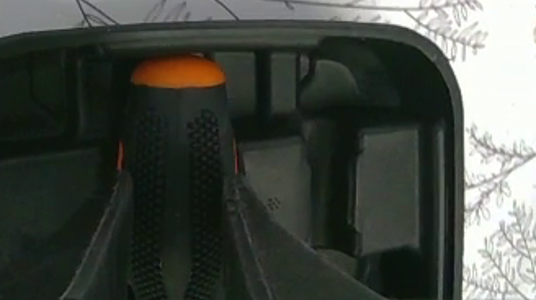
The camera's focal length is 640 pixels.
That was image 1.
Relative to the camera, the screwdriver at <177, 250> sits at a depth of 14 cm.
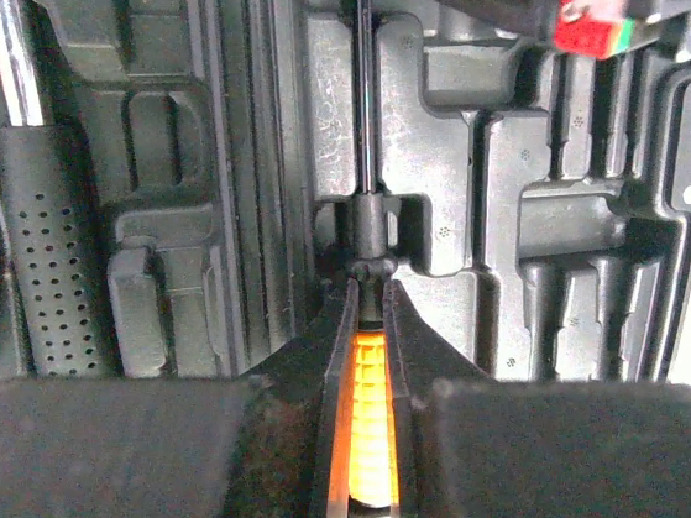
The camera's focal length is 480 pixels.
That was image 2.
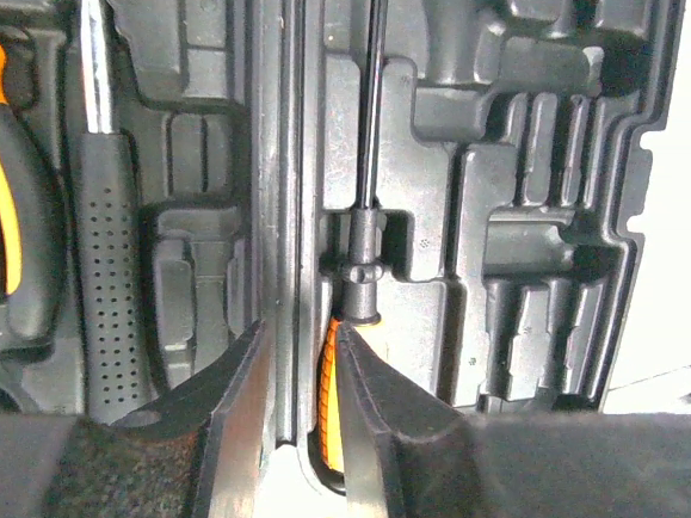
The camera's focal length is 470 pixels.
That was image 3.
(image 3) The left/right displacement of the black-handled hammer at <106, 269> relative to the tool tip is 6 cm to the left.
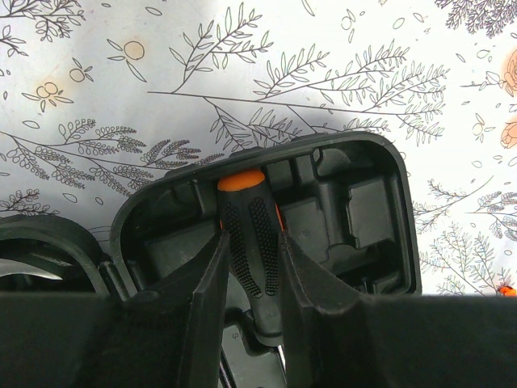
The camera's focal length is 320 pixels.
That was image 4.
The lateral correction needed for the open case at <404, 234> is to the right.
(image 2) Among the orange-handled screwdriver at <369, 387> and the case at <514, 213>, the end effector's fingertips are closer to the orange-handled screwdriver.
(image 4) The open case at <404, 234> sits 18 cm from the camera.
